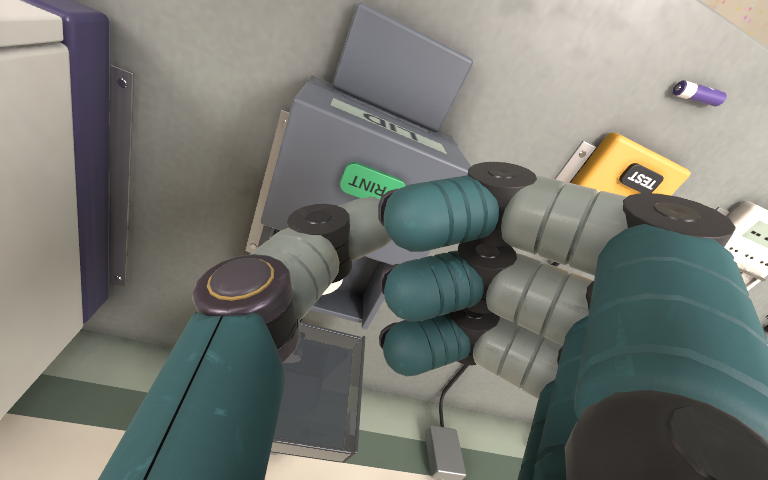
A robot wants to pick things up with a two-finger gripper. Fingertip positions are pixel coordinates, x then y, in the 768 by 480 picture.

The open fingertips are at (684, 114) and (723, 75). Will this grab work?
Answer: Yes

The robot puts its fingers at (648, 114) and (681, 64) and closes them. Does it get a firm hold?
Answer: No

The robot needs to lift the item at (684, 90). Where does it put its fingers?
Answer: [[683, 111], [708, 72]]

